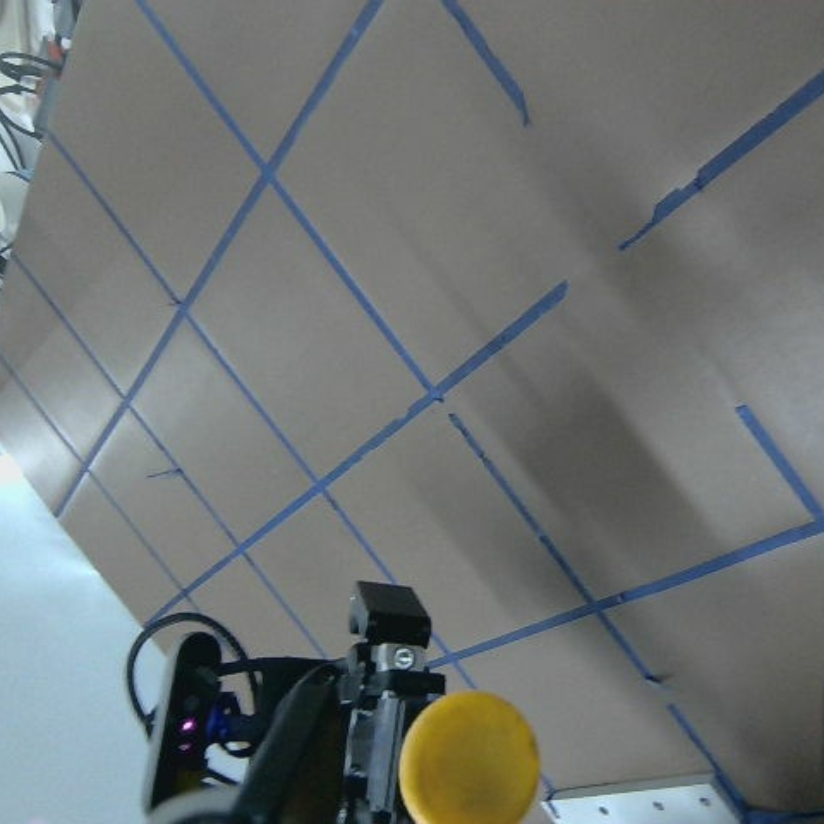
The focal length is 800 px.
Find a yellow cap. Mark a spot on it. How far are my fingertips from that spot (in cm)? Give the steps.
Where the fingertips would meet: at (577, 699), depth ≈ 16.0 cm
Yellow cap: at (471, 751), depth ≈ 27.5 cm
Ahead = object depth - fingertip depth = 27.5 - 16.0 = 11.5 cm
Right of the fingertips ≈ -2.8 cm
Down from the fingertips ≈ 5.9 cm
Straight-line distance = √(ahead² + right² + down²) = √(11.5² + (-2.8)² + 5.9²) = 13.2 cm
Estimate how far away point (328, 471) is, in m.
0.851
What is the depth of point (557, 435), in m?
0.651
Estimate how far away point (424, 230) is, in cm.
63.1
